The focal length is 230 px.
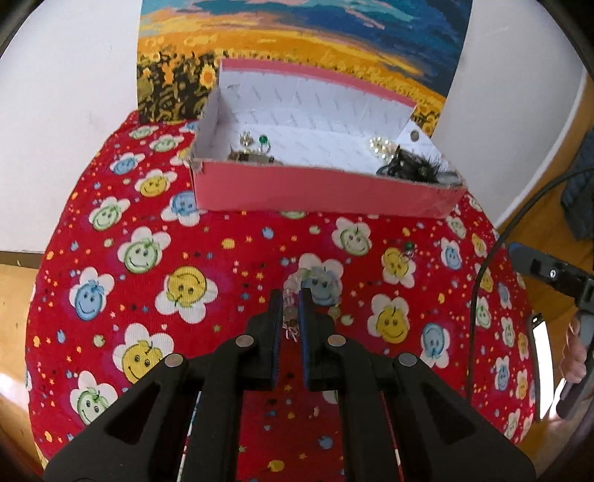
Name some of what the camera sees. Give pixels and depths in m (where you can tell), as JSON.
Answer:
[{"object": "green-stoned earring", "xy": [263, 140], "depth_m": 0.242}, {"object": "sunflower-field painting", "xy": [297, 48], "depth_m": 0.224}, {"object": "metal bracelet", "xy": [252, 157]}, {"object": "pearl ornament", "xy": [382, 146], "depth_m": 0.296}, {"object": "black feathery hair accessory", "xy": [420, 168], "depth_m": 0.215}]

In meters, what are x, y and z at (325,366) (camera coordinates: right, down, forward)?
(0.012, 0.046, 0.071)

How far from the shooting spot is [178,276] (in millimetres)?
137

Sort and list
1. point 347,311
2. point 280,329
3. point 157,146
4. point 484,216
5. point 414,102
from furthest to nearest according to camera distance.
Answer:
point 484,216
point 414,102
point 157,146
point 347,311
point 280,329

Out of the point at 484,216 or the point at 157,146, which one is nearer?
the point at 157,146

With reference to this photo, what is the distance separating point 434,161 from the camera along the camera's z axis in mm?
259

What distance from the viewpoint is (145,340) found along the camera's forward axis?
4.21 inches

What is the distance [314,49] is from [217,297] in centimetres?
31.2

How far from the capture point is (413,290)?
0.166m

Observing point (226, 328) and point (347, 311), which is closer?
point (226, 328)

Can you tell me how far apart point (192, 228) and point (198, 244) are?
0.015m

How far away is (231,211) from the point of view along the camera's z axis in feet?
0.587

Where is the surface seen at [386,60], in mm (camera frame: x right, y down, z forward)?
(144, -264, 243)

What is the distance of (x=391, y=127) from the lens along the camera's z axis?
304 mm

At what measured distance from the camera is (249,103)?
0.256 meters

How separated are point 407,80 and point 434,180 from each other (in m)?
0.198

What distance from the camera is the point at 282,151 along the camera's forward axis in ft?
0.794

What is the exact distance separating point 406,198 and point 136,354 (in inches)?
9.56
